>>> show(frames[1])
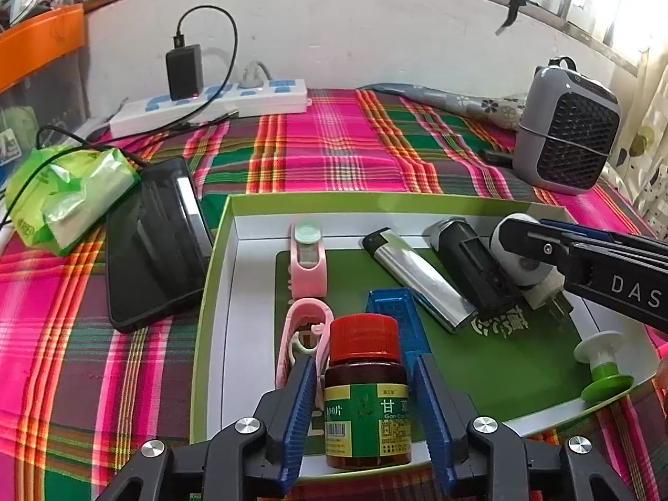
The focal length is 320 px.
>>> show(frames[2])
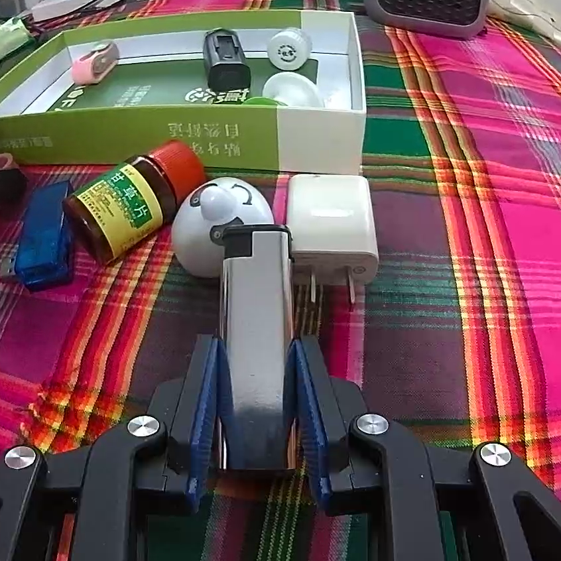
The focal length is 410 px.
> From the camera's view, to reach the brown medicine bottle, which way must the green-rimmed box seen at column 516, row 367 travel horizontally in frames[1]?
left
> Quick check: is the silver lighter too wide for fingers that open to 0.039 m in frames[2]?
no
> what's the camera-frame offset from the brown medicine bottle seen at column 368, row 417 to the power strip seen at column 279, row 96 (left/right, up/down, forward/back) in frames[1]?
0.096 m left, then 0.256 m up, then 0.219 m forward
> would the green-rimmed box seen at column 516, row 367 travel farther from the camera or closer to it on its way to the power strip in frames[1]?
farther
